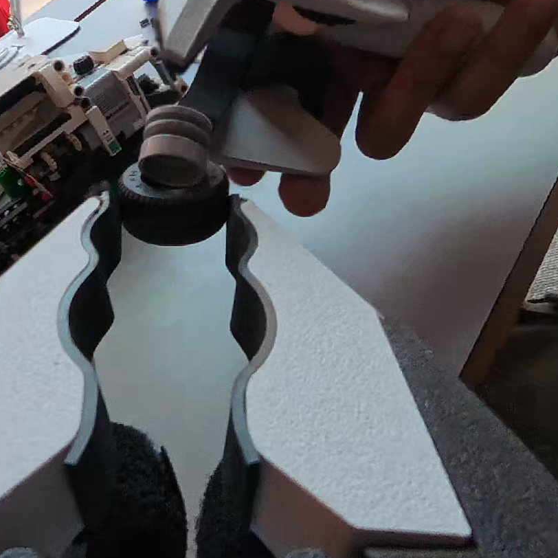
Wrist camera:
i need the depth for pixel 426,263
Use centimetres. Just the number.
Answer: 24.1
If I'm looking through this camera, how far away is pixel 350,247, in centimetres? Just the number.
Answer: 25.9
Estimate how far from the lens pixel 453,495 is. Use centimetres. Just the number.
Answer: 7.4
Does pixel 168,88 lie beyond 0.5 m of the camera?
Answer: no
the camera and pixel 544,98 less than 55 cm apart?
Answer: yes
